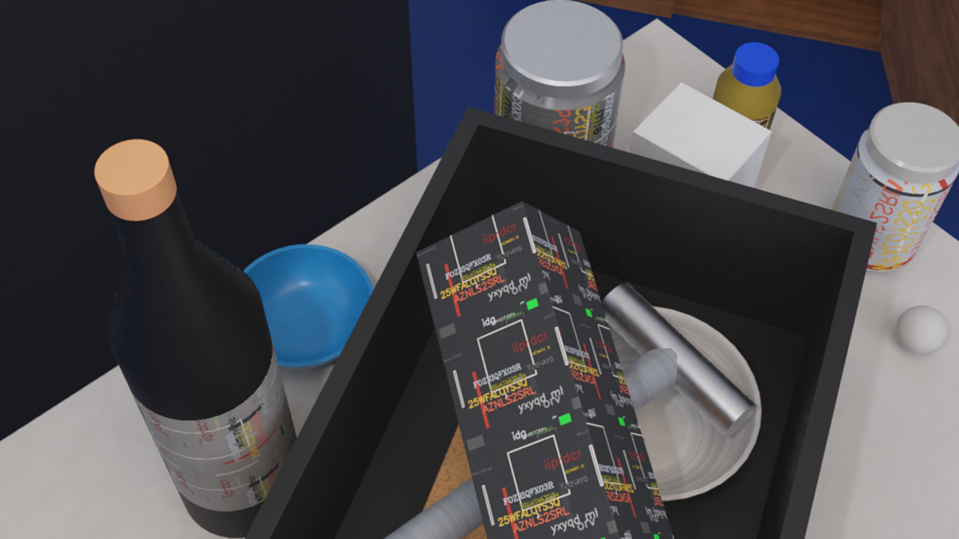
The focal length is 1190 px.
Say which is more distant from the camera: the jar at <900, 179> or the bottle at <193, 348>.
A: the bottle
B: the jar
B
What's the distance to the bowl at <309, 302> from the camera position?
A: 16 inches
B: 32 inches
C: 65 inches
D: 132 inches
B
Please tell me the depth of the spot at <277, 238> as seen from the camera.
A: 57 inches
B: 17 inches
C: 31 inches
A
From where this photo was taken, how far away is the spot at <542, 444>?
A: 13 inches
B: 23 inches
B
